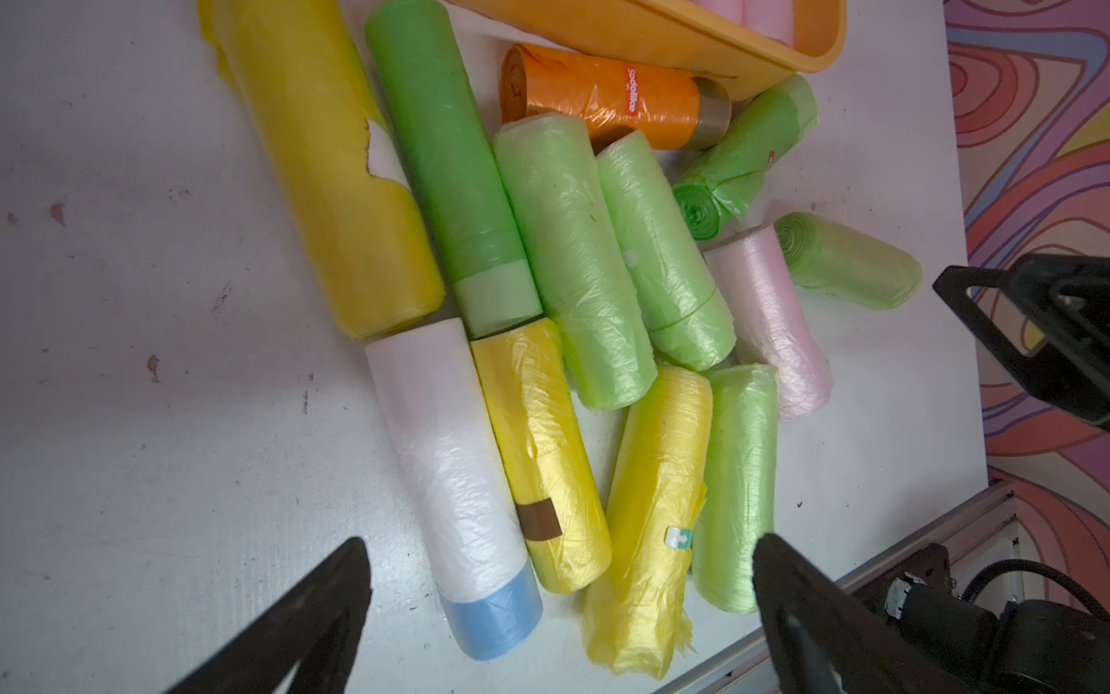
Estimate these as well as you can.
(1) In terms of width, is the white roll seen at column 422, row 365 smaller than 10cm? Write 1 for yes and 0 for no.
Solution: 1
(2) Is the 3cm opening of the gripper too small for the yellow roll seen at column 518, row 357? Write 1 for yes and 0 for no.
Solution: 1
